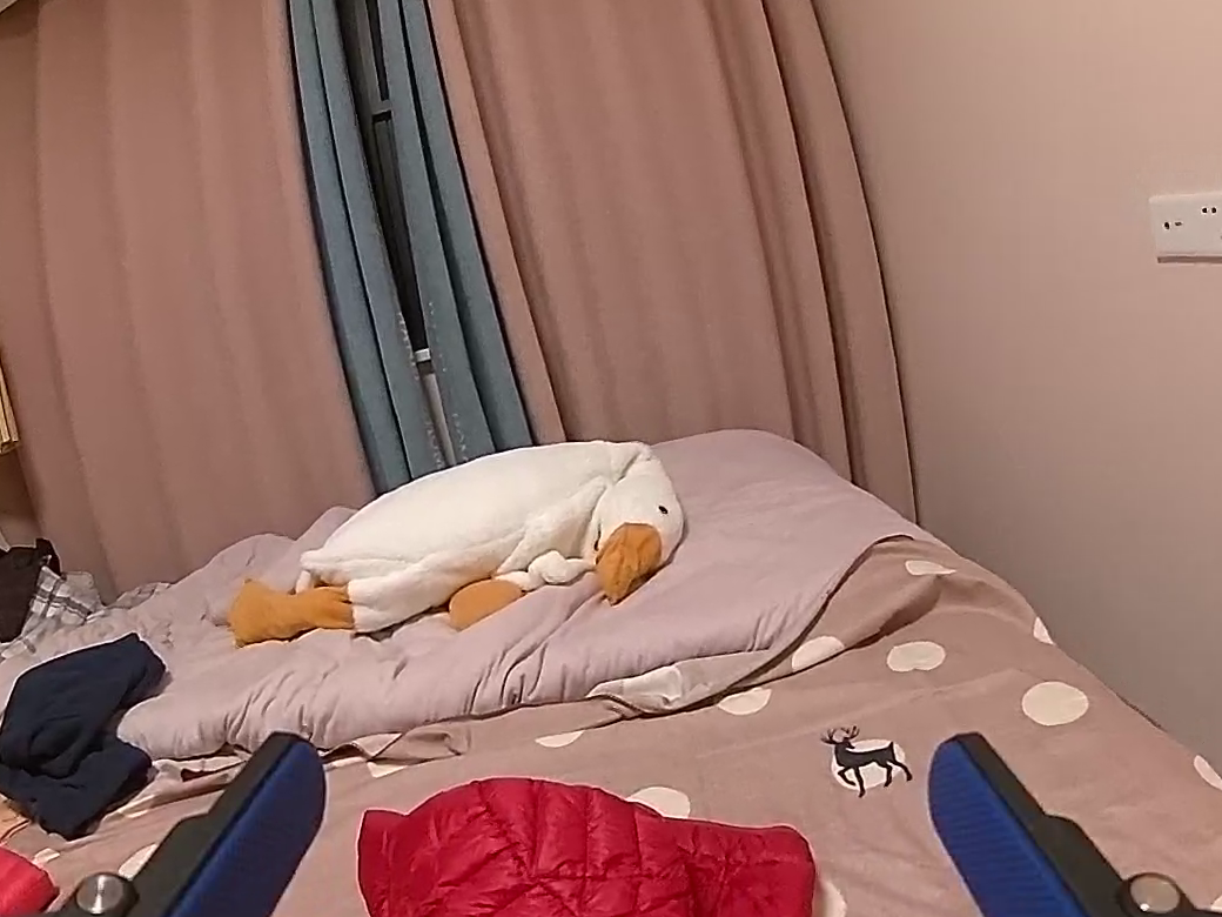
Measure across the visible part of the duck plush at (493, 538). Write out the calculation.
True size: about 56.2 cm
Edge pixels: (301, 571), (681, 506)
Apparent size = sqrt((681 - 301)^2 + (571 - 506)^2) = 386 px
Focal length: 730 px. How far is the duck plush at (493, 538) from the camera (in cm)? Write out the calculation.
Depth = focal length * true size / apparent size = 730 * 56.2 / 386 = 106.3 cm
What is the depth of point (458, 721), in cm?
77.3
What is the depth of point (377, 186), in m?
1.423
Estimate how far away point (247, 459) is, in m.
1.506
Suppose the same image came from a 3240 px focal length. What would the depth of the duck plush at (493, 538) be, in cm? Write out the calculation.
Depth = focal length * true size / apparent size = 3240 * 56.2 / 386 = 471.7 cm
